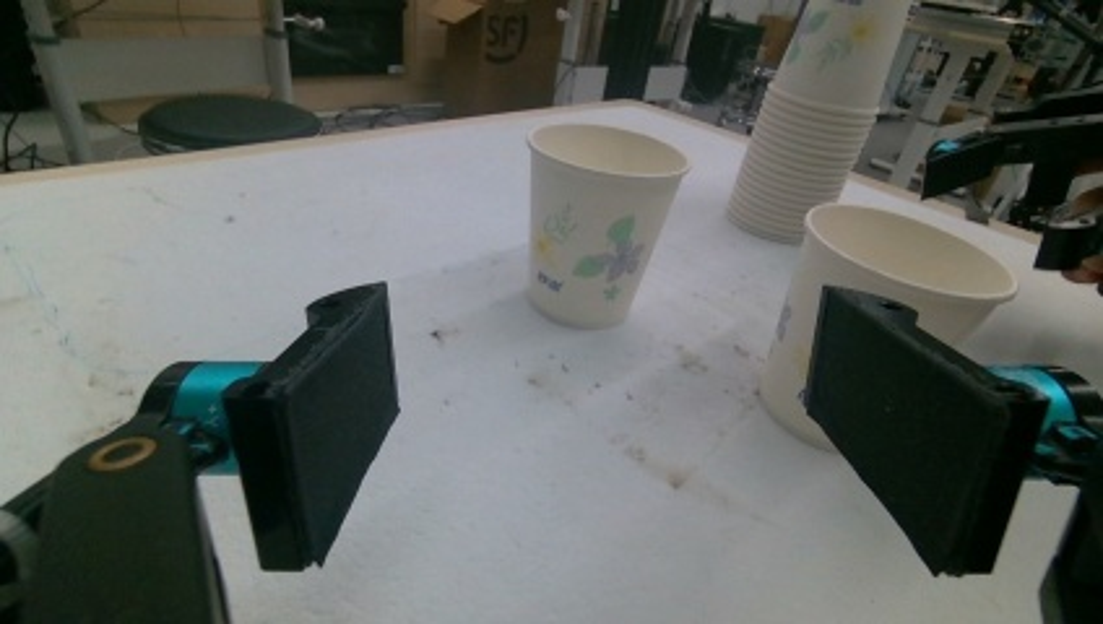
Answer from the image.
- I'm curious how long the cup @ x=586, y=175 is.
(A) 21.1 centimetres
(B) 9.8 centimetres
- B
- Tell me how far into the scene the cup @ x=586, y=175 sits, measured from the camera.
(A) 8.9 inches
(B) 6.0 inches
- A
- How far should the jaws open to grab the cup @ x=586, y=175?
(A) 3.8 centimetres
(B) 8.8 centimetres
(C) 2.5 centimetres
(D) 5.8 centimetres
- D
